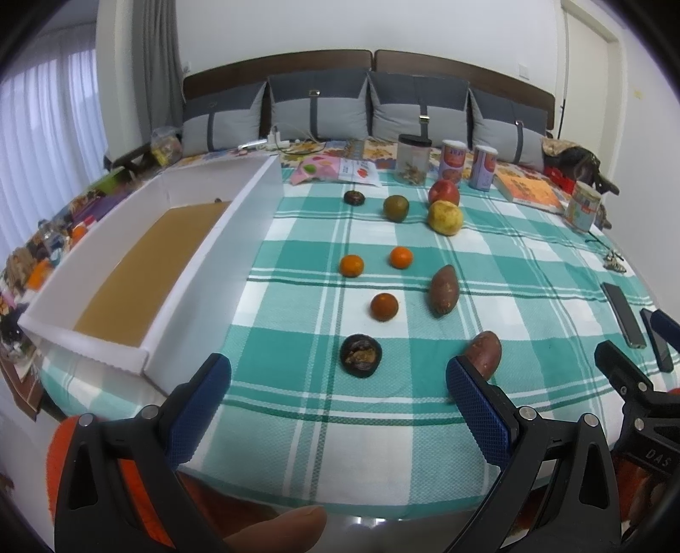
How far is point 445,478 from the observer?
16.2 centimetres

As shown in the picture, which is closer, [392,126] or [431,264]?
[431,264]

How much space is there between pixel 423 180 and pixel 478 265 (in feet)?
1.07

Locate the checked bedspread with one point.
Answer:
[297,408]

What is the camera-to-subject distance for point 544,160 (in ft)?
3.56

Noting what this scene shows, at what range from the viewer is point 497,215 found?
0.49m

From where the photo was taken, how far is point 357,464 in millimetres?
180

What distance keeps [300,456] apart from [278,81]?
163.6 cm

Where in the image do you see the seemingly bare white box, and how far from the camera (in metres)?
[204, 272], 0.228 metres

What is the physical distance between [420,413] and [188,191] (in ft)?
1.96

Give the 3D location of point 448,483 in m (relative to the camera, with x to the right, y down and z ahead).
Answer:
(0.094, 0.171, 0.158)

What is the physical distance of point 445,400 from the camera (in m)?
0.22

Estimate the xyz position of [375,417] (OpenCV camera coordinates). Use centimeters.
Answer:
(3.5, 12.2, 21.1)

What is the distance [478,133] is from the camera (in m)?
1.17

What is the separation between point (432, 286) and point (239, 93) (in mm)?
1579

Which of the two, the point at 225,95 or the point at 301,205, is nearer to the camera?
the point at 301,205

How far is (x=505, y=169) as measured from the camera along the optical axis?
1.06 m

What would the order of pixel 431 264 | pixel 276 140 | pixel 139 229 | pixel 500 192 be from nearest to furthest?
pixel 431 264
pixel 139 229
pixel 500 192
pixel 276 140

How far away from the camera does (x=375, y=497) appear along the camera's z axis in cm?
15.7
